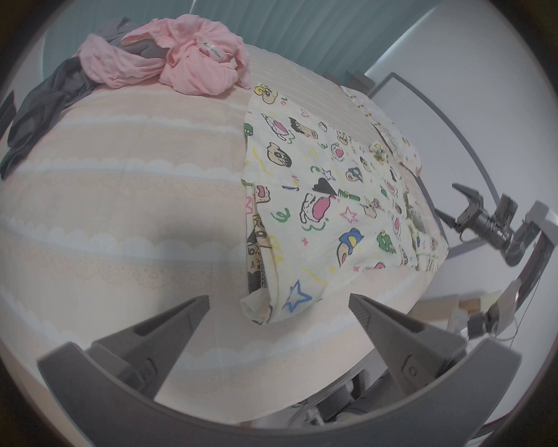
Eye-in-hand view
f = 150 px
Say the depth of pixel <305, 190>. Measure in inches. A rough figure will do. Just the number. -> 7
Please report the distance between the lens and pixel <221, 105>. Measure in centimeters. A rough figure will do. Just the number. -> 19
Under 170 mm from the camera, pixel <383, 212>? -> No
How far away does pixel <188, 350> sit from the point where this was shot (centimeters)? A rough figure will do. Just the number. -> 7
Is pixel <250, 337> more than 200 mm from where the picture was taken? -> No
